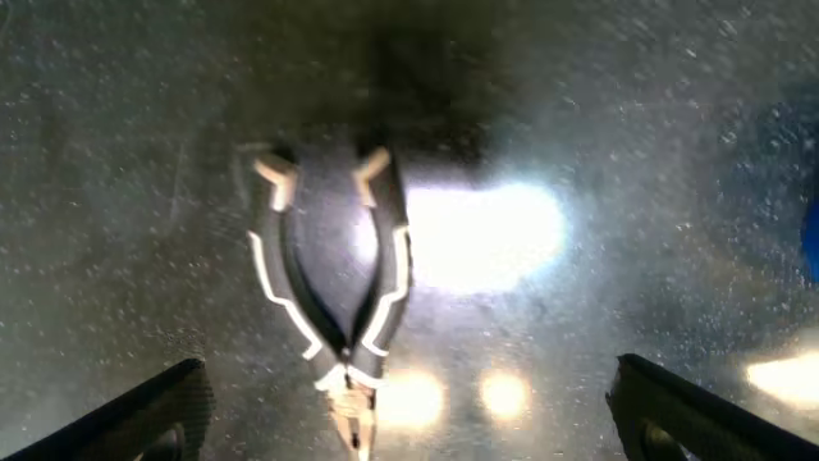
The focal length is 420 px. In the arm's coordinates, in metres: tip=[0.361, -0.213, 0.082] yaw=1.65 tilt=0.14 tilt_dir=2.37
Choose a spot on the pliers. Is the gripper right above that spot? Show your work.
Pliers: pixel (346, 360)
Spot straight below the gripper: (395, 273)
Error right in the image ≈ -0.020 m
Error up in the image ≈ -0.042 m
Image right, in the arm's axes = (cos(yaw), sin(yaw)) = (cos(1.65), sin(1.65)) = (-0.079, 0.997)
Image up, in the arm's axes = (-sin(yaw), cos(yaw)) = (-0.997, -0.079)
Move = error right × image right + error up × image up = -0.020 × (-0.079, 0.997) + (-0.042) × (-0.997, -0.079) = (0.043, -0.017) m
New position = tip + move = (0.361, -0.213) + (0.043, -0.017) = (0.404, -0.230) m
Distance to move = √(0.043² + (-0.017)²) = 0.046 m
Lined up (within 0.02 m)? 0.046 ≥ 0.02, so no
